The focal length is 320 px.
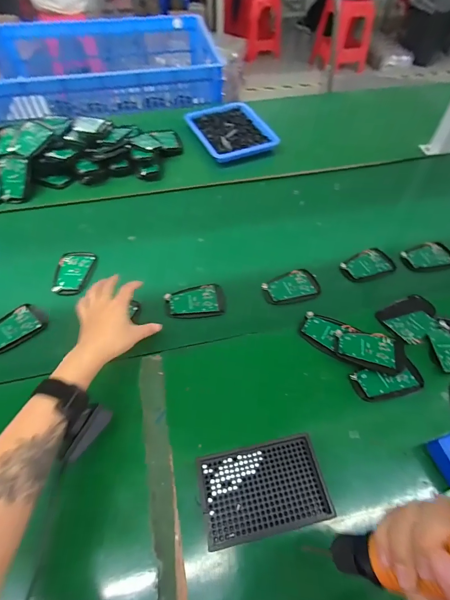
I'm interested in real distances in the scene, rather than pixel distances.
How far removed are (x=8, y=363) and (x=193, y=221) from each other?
897 mm

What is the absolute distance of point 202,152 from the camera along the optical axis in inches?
32.21

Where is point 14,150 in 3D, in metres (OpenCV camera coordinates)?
(-0.443, -0.314, 0.706)

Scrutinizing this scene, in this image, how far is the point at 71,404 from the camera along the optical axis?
0.33 meters

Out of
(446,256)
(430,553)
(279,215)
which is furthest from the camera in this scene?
(279,215)

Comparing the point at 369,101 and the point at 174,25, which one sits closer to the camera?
the point at 369,101

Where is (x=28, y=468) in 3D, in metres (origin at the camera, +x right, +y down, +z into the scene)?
(-0.171, 0.147, 0.274)

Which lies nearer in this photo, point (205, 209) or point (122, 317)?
point (122, 317)

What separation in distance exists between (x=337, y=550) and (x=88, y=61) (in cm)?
161.0

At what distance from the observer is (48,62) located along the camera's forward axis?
47.19 inches

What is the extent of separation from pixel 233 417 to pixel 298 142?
0.86 meters

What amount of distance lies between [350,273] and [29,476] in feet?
1.73

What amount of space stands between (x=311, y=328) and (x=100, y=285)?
0.32 metres

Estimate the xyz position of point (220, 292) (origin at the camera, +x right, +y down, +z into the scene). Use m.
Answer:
(-0.007, -0.012, 0.548)

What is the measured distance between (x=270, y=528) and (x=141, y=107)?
1023 millimetres

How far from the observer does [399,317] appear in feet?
1.62

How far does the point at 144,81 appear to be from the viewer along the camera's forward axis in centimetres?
90.2

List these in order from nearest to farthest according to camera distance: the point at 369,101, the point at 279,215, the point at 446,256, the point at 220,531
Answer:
the point at 220,531
the point at 446,256
the point at 279,215
the point at 369,101

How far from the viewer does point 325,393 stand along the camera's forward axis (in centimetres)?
42.3

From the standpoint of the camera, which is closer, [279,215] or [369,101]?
[279,215]

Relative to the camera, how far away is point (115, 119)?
91.8 centimetres

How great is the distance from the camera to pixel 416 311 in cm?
50.6

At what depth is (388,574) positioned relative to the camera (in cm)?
17.8
